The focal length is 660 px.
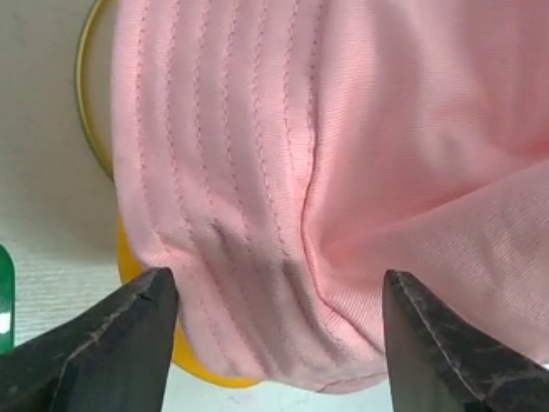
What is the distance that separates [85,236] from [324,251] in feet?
0.601

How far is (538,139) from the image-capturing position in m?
0.166

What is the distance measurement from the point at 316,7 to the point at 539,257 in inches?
3.36

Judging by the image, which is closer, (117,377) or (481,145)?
(117,377)

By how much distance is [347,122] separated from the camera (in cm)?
17.5

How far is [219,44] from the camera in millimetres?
170

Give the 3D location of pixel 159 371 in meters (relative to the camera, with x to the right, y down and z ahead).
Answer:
(-0.023, 0.033, 0.133)

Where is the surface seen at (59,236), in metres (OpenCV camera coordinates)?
(-0.103, 0.014, 0.319)

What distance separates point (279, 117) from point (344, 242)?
38 mm

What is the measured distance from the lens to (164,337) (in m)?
0.138

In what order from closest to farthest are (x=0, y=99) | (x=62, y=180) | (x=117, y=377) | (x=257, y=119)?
(x=117, y=377) → (x=257, y=119) → (x=0, y=99) → (x=62, y=180)

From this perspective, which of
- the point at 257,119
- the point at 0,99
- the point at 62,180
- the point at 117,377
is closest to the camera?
the point at 117,377

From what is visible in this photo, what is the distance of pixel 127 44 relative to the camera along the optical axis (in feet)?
0.545

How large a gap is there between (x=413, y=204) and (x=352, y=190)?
0.054 ft

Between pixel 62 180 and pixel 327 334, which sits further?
pixel 62 180

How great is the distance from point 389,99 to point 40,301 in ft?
0.707

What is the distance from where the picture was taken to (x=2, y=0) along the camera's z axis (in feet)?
0.943

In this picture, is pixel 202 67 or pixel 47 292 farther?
pixel 47 292

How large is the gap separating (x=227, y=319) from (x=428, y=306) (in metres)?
0.076

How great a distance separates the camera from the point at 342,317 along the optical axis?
0.173 metres

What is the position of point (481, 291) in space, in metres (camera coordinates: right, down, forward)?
(0.052, 0.021, 0.162)

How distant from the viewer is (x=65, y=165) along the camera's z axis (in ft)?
1.034

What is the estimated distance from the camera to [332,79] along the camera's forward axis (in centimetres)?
17.2
